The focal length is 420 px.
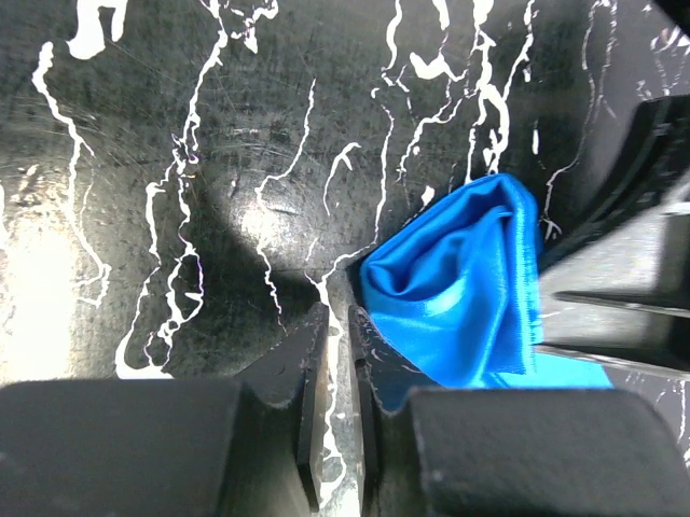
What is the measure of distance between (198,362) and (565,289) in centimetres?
13.5

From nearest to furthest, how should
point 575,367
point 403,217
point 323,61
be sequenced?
point 323,61, point 403,217, point 575,367

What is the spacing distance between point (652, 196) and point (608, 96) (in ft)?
0.268

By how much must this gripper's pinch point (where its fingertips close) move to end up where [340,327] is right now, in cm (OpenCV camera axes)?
(-0.1, 0.6, 1.5)

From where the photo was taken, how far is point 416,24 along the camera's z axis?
152 millimetres

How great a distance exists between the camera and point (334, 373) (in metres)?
0.167

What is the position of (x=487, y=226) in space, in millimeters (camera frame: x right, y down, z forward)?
(50, -13, 150)

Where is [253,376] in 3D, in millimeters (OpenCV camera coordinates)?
(-18, 23, 83)

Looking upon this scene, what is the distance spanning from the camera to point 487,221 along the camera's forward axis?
0.494 feet

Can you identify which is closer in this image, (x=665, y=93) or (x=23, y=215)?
(x=23, y=215)

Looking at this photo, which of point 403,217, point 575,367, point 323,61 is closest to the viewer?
point 323,61

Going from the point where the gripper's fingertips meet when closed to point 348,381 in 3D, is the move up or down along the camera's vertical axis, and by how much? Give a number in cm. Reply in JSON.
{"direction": "down", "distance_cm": 2.9}

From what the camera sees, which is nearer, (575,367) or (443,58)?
(443,58)

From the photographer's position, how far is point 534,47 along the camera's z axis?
0.572ft

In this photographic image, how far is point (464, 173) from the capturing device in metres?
0.173

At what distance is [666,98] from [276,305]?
0.169 meters

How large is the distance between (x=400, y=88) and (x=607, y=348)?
0.126 meters

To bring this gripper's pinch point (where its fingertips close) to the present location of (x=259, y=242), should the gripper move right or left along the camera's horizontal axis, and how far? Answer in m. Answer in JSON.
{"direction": "left", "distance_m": 0.028}

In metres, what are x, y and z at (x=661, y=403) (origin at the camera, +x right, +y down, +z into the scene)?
(0.201, 0.090, 0.266)

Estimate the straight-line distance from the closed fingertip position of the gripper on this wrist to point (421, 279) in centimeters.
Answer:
3.2

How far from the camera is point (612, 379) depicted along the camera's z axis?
0.790ft

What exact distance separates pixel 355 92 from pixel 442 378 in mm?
109

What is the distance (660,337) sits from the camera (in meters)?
0.155

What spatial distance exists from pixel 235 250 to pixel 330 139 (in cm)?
5.1

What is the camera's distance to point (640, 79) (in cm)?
20.2

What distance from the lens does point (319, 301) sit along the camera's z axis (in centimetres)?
15.8
